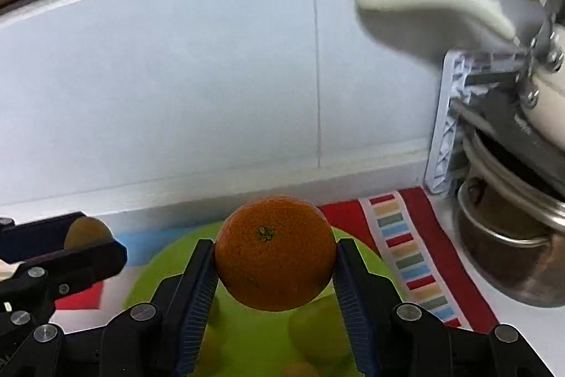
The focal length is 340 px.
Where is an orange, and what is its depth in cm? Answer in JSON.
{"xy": [274, 248], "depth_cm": 10.1}
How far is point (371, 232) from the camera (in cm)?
31.3
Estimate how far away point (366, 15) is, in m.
0.275
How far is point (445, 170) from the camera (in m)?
0.330
